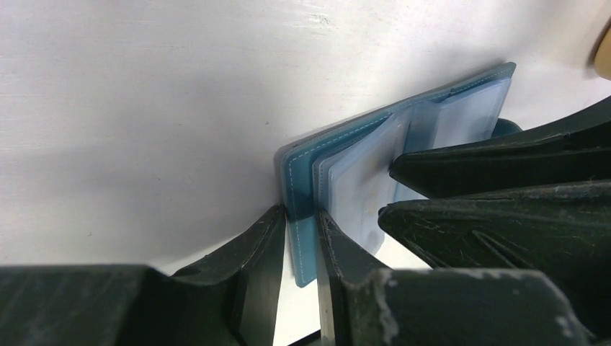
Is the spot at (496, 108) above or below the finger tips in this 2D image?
above
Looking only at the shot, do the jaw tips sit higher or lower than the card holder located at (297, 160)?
lower
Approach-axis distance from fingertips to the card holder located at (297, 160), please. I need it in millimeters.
7 mm
